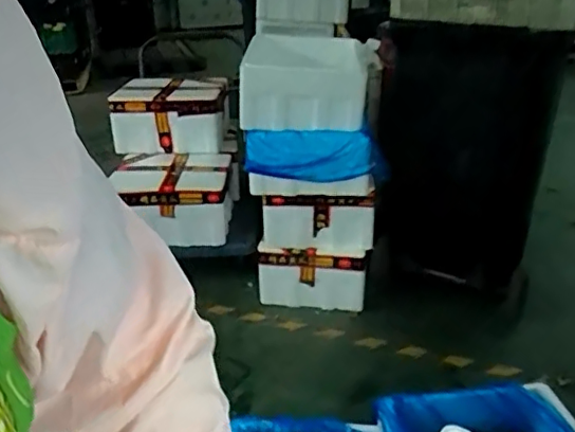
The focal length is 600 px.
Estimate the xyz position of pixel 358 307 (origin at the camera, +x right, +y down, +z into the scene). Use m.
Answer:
(0.235, 0.301, 1.974)

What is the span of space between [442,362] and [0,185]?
6.054 feet

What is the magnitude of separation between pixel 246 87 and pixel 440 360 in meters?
1.045

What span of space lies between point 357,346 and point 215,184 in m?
0.704

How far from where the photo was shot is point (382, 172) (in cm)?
173.7

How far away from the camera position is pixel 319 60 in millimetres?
1690

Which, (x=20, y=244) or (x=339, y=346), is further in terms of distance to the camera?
(x=339, y=346)

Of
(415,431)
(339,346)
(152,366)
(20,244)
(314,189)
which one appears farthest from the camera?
(339,346)

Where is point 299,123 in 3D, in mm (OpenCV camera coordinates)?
(33, -251, 1632)

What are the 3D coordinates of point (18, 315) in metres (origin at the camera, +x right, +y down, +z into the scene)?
(-0.108, 0.040, 0.242)

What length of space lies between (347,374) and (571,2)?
3.892 feet

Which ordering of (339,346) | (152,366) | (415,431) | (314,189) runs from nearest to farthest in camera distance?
1. (152,366)
2. (415,431)
3. (314,189)
4. (339,346)

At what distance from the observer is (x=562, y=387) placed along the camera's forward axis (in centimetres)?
170.5

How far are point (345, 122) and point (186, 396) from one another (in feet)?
4.388

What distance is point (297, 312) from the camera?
199.0 cm

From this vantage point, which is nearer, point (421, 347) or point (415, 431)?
point (415, 431)

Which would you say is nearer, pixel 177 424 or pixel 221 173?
pixel 177 424

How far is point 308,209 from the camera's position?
1.839m

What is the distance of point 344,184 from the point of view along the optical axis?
1.698 metres

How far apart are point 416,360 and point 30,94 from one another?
1.816 meters

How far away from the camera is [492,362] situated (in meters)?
1.885

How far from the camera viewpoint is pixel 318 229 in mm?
1880

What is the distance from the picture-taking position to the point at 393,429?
1339 millimetres
